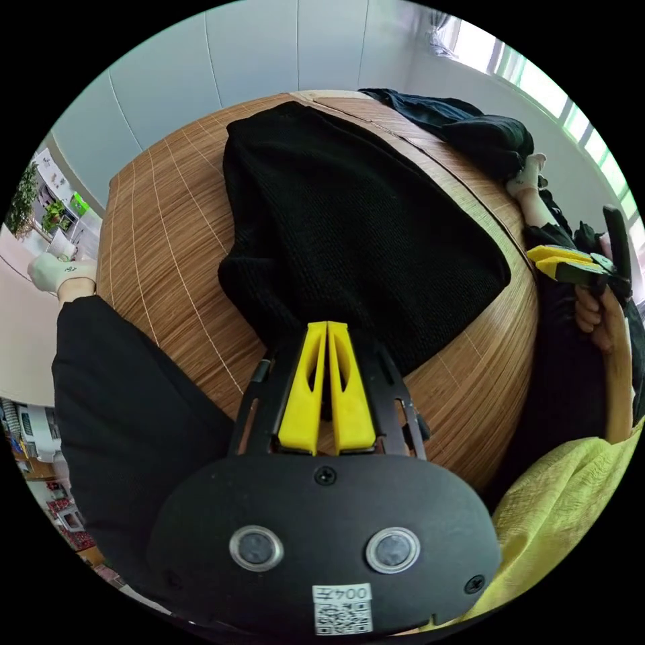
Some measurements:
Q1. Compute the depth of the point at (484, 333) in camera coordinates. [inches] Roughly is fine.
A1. About 9 in

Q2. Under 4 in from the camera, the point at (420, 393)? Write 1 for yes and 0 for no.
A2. 0

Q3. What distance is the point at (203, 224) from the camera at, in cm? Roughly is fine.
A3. About 24 cm

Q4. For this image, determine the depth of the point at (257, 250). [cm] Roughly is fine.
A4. About 20 cm

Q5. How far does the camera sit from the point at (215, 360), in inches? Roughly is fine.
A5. About 8 in

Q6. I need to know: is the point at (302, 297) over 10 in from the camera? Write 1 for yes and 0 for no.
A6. 0

